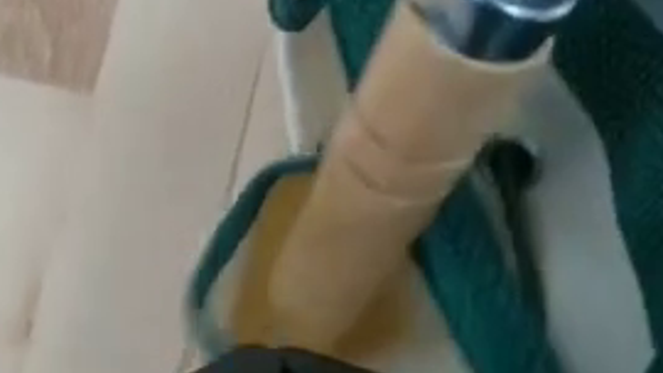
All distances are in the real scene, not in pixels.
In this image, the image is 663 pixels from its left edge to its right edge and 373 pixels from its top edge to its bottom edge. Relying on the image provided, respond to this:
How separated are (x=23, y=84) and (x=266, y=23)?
71 mm

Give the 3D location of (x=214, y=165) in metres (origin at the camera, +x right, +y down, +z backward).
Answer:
(-0.033, -0.006, -0.221)

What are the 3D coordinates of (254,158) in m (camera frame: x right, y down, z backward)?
(-0.022, -0.008, -0.224)

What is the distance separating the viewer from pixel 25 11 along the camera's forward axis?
8.55 inches

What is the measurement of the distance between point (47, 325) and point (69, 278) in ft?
0.045

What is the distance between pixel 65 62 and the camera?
21.7cm

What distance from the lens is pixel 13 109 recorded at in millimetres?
211

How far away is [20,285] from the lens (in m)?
0.202

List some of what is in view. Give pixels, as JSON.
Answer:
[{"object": "green strap", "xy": [462, 290]}]

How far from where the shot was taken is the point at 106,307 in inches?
8.12

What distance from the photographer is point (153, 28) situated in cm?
22.5

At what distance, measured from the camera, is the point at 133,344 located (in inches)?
8.11

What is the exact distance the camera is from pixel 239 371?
8.5 centimetres
